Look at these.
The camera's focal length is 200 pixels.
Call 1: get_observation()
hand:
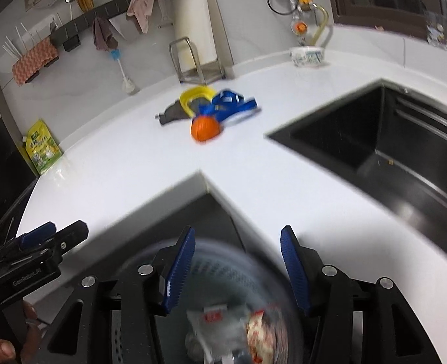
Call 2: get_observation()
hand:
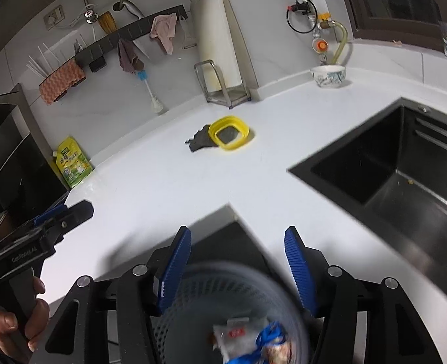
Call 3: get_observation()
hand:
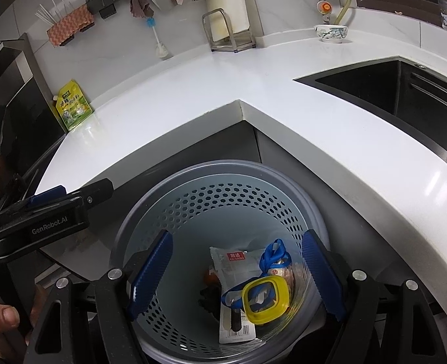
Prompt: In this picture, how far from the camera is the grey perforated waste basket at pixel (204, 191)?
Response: Maybe 31.7 cm.

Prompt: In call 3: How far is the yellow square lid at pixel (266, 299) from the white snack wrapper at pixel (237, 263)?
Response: Straight line: 7.9 cm.

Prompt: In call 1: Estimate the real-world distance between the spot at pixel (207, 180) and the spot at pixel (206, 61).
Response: Best guess: 40.7 cm.

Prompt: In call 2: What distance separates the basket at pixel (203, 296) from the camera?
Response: I'd estimate 32.7 cm.

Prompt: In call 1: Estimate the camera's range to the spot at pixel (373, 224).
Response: 12.8 cm.

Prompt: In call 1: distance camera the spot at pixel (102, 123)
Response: The camera is 62.8 cm from the spot at pixel (102, 123).

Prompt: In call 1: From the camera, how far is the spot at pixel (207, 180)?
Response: The spot at pixel (207, 180) sits about 23.4 cm away.

